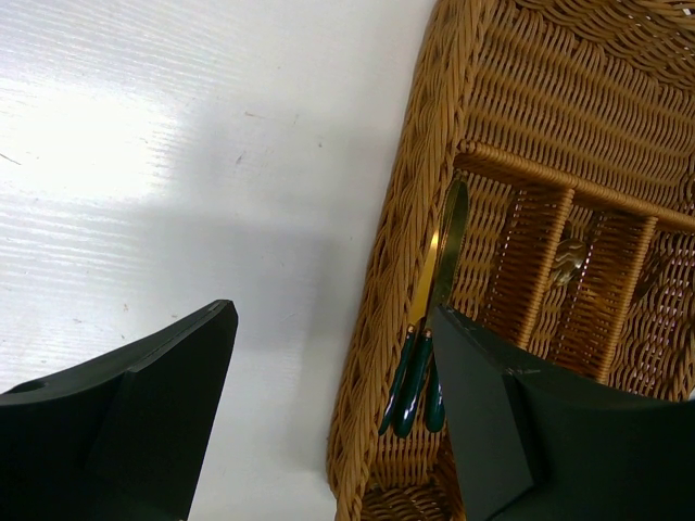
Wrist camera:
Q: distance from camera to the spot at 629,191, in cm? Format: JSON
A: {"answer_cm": 35}
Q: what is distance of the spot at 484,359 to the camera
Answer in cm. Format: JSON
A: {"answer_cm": 9}
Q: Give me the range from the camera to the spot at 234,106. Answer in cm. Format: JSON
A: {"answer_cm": 24}
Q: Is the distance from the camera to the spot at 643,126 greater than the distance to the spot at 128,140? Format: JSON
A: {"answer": true}
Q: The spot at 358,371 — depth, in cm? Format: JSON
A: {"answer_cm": 28}
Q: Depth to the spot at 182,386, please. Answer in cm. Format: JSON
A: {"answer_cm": 11}
